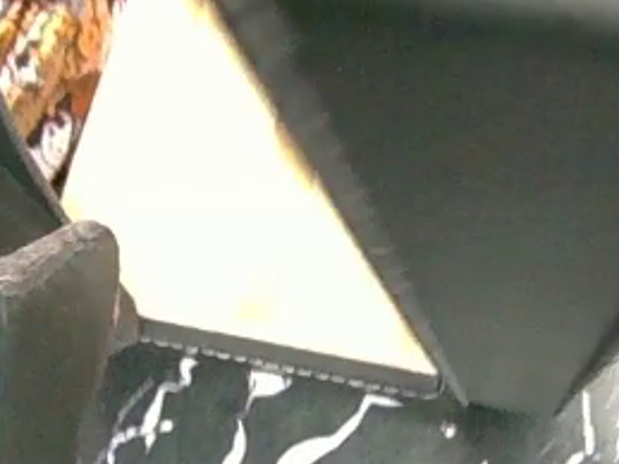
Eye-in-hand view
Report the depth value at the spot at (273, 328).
13.1 in
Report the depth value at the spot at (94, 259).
5.8 in
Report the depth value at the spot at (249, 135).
13.7 in
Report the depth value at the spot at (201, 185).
13.7 in
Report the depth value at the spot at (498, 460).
12.2 in
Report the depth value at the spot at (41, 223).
10.5 in
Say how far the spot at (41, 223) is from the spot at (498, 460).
5.8 in
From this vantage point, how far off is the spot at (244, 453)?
13.1 in
